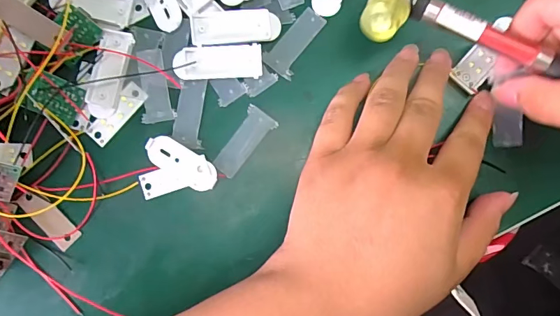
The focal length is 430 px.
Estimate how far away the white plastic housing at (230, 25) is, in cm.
27.9
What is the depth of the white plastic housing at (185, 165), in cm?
27.7
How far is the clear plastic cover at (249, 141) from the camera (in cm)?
27.9
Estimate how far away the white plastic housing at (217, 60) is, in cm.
28.0
